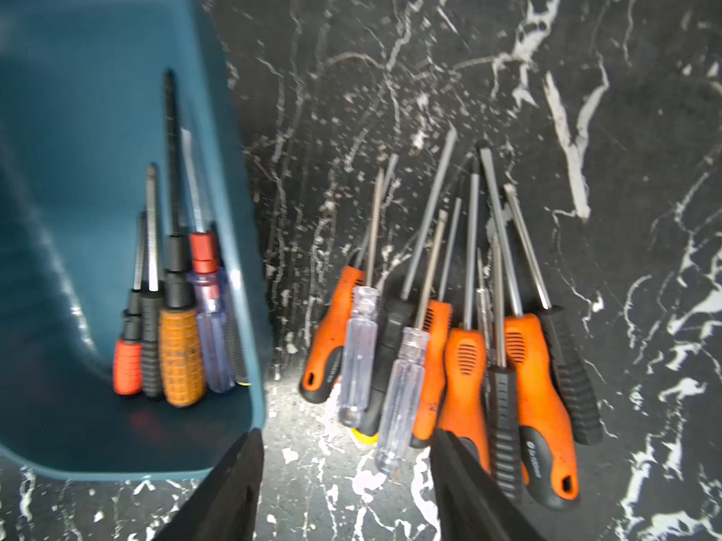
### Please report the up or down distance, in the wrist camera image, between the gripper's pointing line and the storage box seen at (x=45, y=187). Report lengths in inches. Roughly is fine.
2 up

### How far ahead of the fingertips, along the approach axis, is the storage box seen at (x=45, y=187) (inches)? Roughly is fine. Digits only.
5

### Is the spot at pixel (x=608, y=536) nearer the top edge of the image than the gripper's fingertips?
no

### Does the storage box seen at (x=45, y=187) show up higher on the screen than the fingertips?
yes

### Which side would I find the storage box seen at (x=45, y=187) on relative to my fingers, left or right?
left

